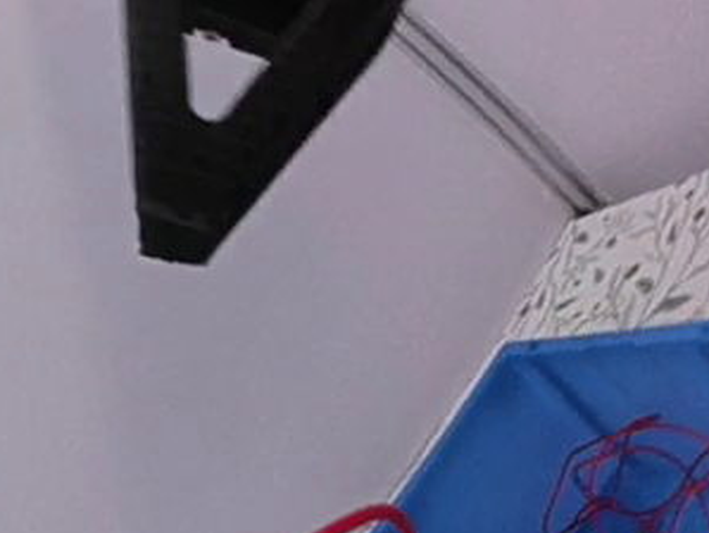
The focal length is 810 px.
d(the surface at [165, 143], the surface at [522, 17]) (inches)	26.1
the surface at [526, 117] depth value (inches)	32.4
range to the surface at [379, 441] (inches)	30.6
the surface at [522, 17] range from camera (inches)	28.5
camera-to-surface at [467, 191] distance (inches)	34.2
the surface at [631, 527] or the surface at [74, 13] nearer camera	surface at [631, 527]
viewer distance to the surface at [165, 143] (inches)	4.9
